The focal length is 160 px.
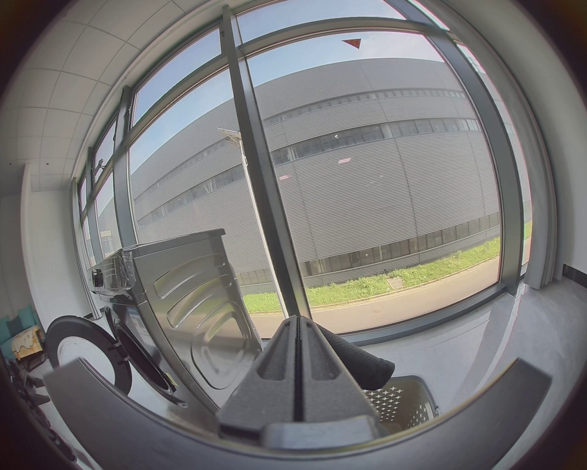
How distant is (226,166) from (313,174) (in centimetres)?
52.7

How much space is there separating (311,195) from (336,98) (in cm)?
58.9

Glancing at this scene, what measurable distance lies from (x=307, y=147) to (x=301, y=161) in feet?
0.280

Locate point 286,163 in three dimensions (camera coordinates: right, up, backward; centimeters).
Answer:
(-4.6, 38.8, -81.9)

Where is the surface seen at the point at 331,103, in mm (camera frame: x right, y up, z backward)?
(202, 728, -714)

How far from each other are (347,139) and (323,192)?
315 mm

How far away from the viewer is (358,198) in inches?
30.33

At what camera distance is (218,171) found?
0.881 m

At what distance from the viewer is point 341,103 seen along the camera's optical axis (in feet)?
2.309

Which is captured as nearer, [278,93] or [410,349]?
[410,349]

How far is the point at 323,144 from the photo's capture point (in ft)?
2.524

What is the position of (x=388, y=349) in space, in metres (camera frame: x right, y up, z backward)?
(0.490, -0.601, -0.649)

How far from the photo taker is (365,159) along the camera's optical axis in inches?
28.93

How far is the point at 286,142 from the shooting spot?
0.797m

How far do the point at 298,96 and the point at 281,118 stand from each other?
179 millimetres

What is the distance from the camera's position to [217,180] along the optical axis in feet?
2.940

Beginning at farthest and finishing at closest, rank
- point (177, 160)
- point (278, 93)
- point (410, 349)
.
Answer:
point (177, 160)
point (278, 93)
point (410, 349)

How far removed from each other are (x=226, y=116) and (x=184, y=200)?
2.062 feet

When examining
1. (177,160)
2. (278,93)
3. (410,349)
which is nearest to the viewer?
(410,349)

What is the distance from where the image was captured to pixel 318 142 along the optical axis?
0.774 metres

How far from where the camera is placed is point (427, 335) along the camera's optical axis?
0.625m

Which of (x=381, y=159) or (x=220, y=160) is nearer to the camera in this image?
(x=381, y=159)
